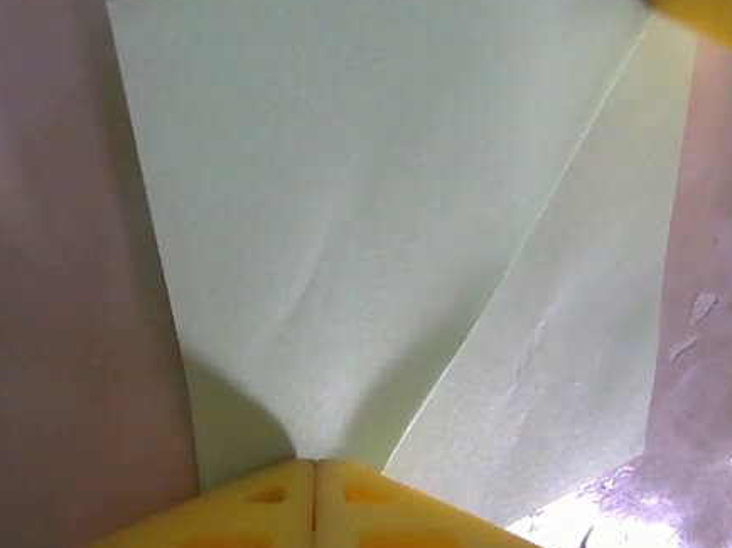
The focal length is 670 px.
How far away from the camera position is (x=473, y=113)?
92 mm

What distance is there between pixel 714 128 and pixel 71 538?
0.418 feet

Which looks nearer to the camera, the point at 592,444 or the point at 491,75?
the point at 491,75

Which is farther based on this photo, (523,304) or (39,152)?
(523,304)

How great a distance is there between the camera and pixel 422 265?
95 mm

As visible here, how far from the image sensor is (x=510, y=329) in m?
0.11

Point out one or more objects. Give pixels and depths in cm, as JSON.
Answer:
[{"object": "paper", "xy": [353, 198], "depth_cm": 8.4}]

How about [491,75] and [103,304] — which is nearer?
[103,304]

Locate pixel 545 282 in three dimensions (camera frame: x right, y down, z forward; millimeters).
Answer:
(29, 1, 113)

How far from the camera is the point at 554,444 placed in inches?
5.11

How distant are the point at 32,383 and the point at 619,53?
96 mm

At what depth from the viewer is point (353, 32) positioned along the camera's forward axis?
0.08 m

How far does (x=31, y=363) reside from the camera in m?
0.07

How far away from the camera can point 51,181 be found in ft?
0.20

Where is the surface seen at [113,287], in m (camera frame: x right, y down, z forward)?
(-0.027, 0.001, 0.069)

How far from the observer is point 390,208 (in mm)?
88

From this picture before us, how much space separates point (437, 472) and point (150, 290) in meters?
0.06
